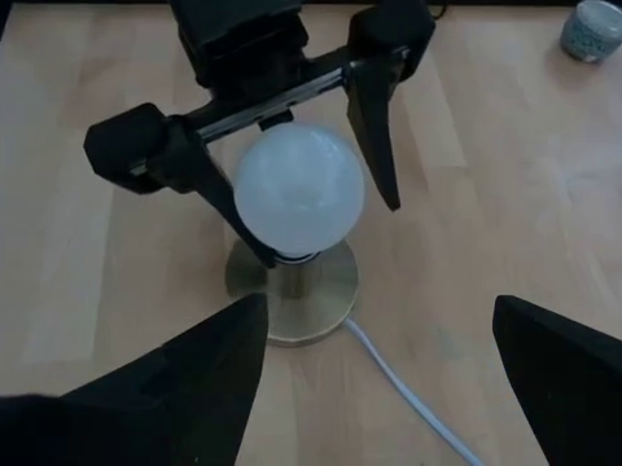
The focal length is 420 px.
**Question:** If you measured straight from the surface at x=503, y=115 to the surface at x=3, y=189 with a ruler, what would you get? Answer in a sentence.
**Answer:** The distance from the surface at x=503, y=115 to the surface at x=3, y=189 is 45.0cm.

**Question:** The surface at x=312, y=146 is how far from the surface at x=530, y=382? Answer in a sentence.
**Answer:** As the crow flies, the surface at x=530, y=382 to the surface at x=312, y=146 is 12.0cm.

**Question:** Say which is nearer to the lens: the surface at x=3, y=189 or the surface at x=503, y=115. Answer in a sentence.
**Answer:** Checking the surface at x=3, y=189 against the surface at x=503, y=115, the one with less depth is the surface at x=3, y=189.

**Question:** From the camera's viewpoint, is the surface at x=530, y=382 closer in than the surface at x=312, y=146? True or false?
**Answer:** True.

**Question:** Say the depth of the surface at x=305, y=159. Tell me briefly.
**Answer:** The camera depth at the surface at x=305, y=159 is 17.2cm.

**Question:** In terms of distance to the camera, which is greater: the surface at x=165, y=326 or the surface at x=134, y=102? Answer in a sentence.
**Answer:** Of the surface at x=165, y=326 and the surface at x=134, y=102, the one sitting further away is the surface at x=134, y=102.

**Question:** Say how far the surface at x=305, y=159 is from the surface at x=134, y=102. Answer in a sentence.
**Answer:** The direct distance between the surface at x=305, y=159 and the surface at x=134, y=102 works out to 29.2cm.

